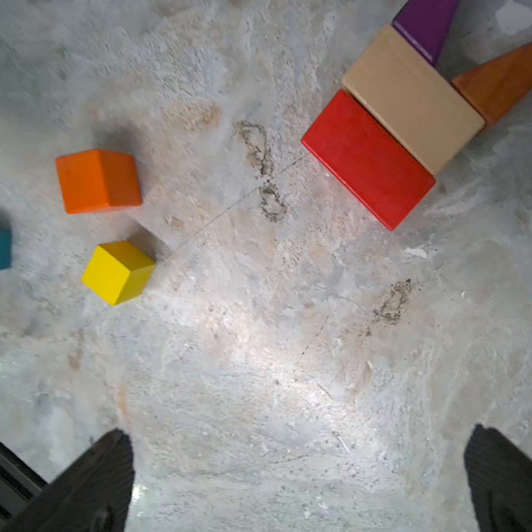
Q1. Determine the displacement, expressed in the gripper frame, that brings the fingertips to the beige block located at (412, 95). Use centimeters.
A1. Right 5.0 cm; up 7.8 cm; forward 11.3 cm.

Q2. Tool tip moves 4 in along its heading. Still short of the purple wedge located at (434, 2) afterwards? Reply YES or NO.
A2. YES.

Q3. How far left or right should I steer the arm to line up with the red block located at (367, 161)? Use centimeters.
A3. Right 3.2 cm.

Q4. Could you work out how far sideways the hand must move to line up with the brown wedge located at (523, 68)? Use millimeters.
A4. Right 94 mm.

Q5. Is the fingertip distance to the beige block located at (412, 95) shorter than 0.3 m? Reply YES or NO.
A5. YES.

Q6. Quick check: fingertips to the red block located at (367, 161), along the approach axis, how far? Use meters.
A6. Approx. 0.107 m.

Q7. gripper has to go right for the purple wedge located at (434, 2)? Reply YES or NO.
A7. YES.

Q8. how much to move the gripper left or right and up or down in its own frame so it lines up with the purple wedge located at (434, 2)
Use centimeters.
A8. Right 5.9 cm; up 11.1 cm.

